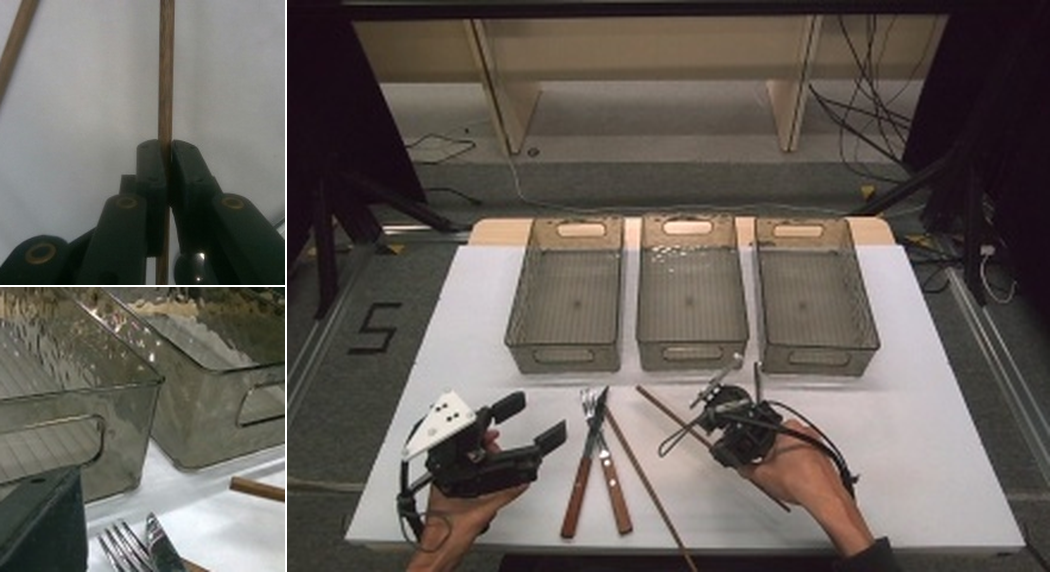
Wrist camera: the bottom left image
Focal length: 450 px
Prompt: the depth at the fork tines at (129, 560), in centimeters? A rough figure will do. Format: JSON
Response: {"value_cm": 23}

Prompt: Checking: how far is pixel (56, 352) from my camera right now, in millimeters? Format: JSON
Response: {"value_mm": 350}

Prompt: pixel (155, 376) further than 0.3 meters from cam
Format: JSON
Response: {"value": false}

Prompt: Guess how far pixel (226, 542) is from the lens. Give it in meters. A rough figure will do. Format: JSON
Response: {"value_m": 0.25}

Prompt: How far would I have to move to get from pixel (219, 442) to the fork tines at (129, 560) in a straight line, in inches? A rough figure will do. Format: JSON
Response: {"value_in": 4}

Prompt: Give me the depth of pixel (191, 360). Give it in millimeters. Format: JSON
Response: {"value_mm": 263}

